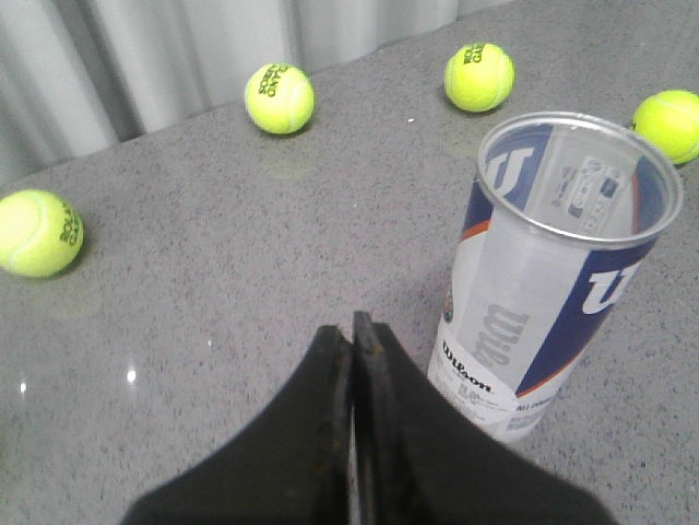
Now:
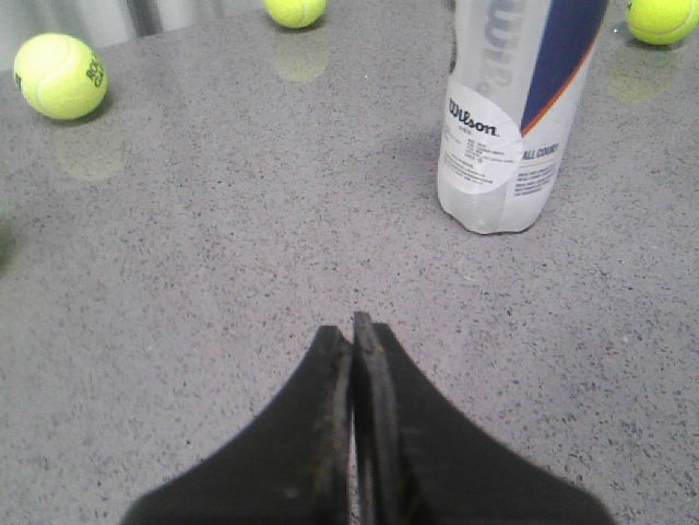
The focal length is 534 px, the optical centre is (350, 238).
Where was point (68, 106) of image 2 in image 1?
[43, 269]
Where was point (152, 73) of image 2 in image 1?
[131, 200]
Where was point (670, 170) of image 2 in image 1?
[668, 352]
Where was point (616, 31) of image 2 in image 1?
hidden
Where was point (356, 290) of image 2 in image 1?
out of view
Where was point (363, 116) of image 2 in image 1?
[353, 266]
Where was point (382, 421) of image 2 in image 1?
on the gripper
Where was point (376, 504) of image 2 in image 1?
on the gripper
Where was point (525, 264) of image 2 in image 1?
hidden
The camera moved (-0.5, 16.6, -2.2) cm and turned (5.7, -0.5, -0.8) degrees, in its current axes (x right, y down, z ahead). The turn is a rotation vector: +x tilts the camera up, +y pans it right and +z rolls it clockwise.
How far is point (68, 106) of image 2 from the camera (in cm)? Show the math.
In image 1: (43, 269)
Lens distortion: small
Without the rotation = (43, 269) rotated by (-5.7, 0.5, 0.8) degrees = (45, 318)
Disparity in y = 318 - 106 = 212 px
Pixels from centre = 318 - 238 = 80 px
Depth = (focal length · move down - pixels from centre · move ahead) / disparity = (534 · 16.6 - 80 · (-2.2)) / 212 = (8864.4 - (-176)) / 212 = 9040.4 / 212 = 42.6 cm
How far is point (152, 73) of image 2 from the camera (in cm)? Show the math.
In image 1: (131, 200)
Lens distortion: small
Without the rotation = (131, 200) rotated by (-5.7, 0.5, 0.8) degrees = (137, 250)
Disparity in y = 250 - 73 = 177 px
Pixels from centre = 250 - 238 = 12 px
Depth = (focal length · move down - pixels from centre · move ahead) / disparity = (534 · 16.6 - 12 · (-2.2)) / 177 = (8864.4 - (-26.4)) / 177 = 8890.8 / 177 = 50.2 cm
